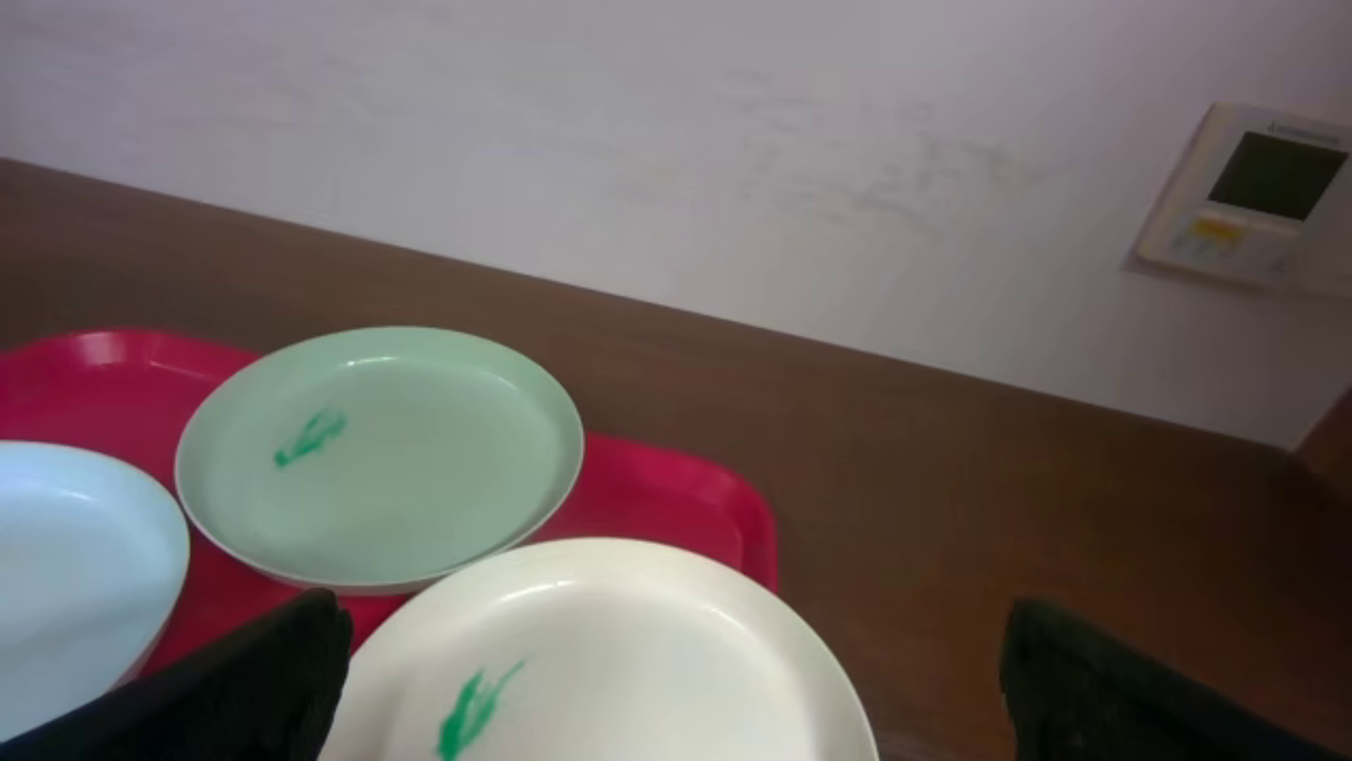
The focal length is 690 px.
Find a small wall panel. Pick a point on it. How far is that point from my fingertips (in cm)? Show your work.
Where the fingertips would meet: pixel (668, 629), depth ≈ 9.5 cm
Small wall panel: pixel (1247, 195), depth ≈ 53.5 cm
Ahead = object depth - fingertip depth = 53.5 - 9.5 = 44.0 cm
Right of the fingertips ≈ 45.6 cm
Down from the fingertips ≈ -17.9 cm
Straight-line distance = √(ahead² + right² + down²) = √(44.0² + 45.6² + (-17.9)²) = 65.8 cm
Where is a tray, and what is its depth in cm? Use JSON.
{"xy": [677, 510], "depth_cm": 38.1}
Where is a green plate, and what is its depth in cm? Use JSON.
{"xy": [381, 455], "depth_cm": 36.2}
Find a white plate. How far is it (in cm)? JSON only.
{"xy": [615, 656], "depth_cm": 27.9}
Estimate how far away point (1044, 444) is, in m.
0.55
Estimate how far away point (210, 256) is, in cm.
53.2
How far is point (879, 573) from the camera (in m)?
0.37
